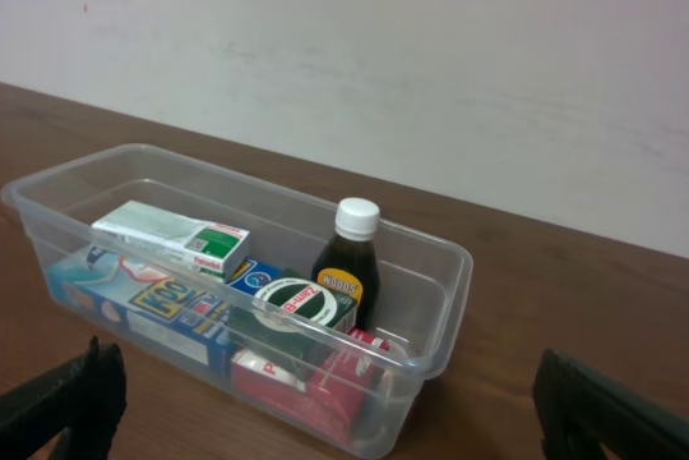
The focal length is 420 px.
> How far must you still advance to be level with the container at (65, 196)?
241 mm
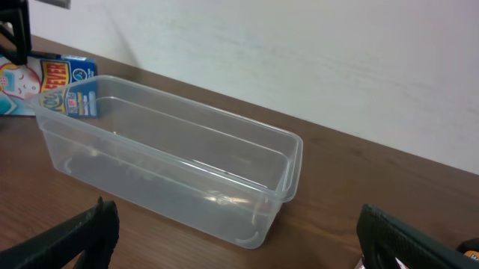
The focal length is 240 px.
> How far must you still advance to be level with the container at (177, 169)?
133 mm
